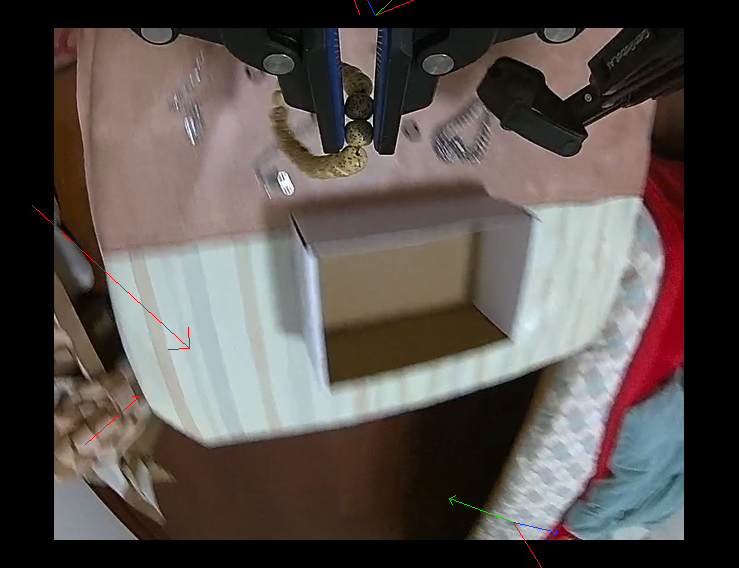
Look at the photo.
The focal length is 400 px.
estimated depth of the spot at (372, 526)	145.4 centimeters
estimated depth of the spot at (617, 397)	58.7 centimeters
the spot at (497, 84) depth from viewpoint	20.3 centimeters
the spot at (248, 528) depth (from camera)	121.9 centimeters
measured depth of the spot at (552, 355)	49.3 centimeters
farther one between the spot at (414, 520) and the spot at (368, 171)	the spot at (414, 520)
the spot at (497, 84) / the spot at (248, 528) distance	153.3 centimeters
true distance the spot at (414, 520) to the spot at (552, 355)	141.7 centimeters
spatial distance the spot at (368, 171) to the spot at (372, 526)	161.1 centimeters
